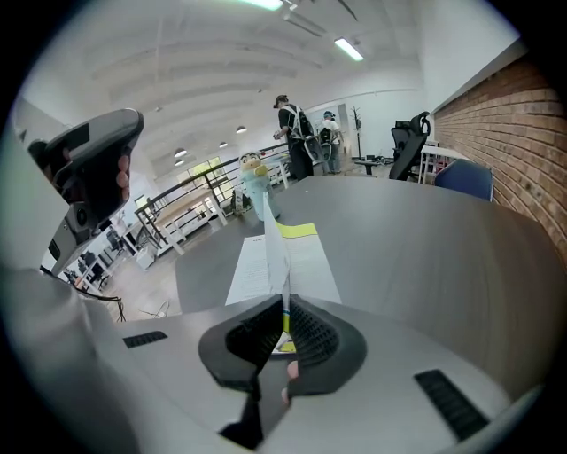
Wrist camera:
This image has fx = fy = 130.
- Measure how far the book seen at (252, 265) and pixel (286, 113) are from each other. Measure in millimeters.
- 2248mm
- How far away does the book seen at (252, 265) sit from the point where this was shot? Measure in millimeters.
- 267mm
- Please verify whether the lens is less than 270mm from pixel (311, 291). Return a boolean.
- True
